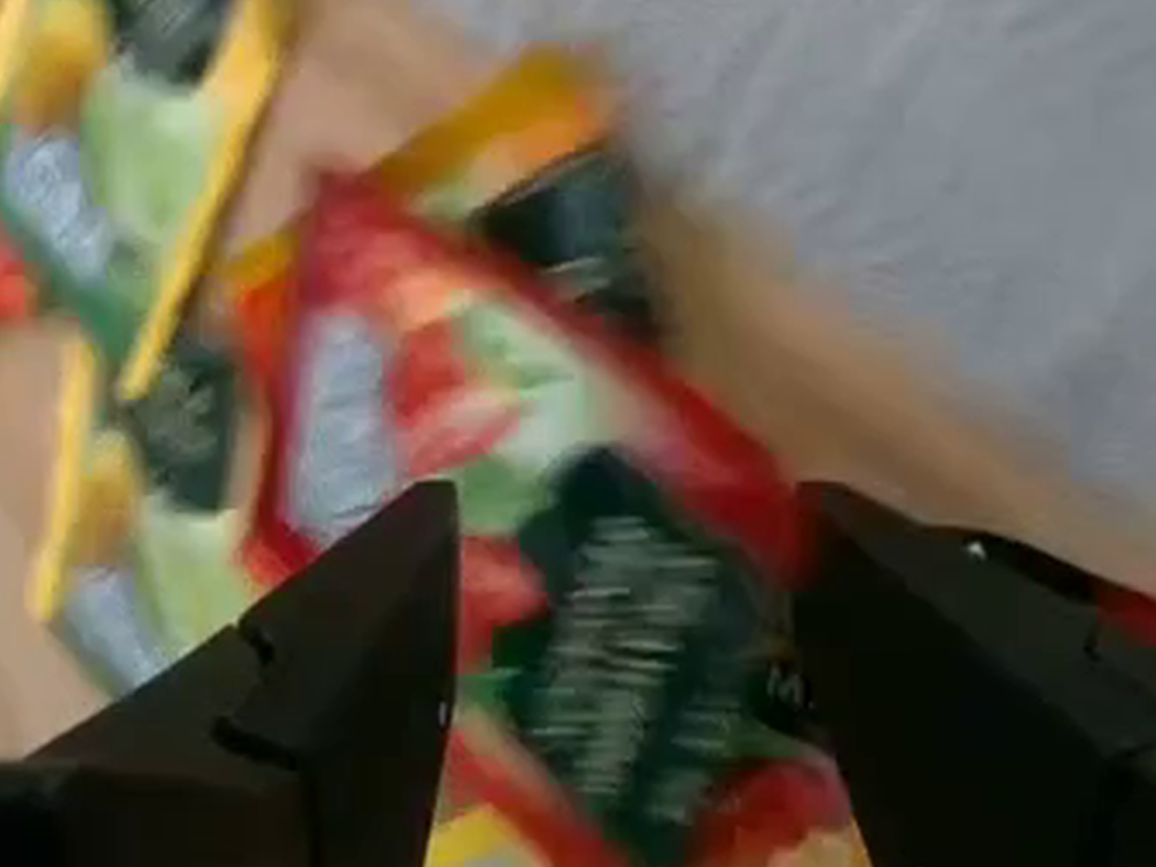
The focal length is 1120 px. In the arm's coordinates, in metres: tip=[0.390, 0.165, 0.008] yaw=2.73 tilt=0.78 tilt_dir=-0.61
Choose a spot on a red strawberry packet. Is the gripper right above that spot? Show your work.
Red strawberry packet: pixel (462, 383)
Where the gripper would land: (667, 516)
Gap right in the picture ≈ -0.028 m
Gap up in the picture ≈ 0.009 m
Picture right, in the arm's axes = (cos(yaw), sin(yaw)) = (cos(2.73), sin(2.73)) = (-0.916, 0.400)
Picture up, in the arm's axes = (-sin(yaw), cos(yaw)) = (-0.400, -0.916)
Move = gap right × picture right + gap up × picture up = -0.028 × (-0.916, 0.400) + 0.009 × (-0.400, -0.916) = (0.022, -0.019) m
Goal = tip + move = (0.390, 0.165) + (0.022, -0.019) = (0.412, 0.146) m
Length of the move = √(0.022² + (-0.019)²) = 0.029 m
Lined up (within 0.02 m)? 0.029 ≥ 0.02, so no
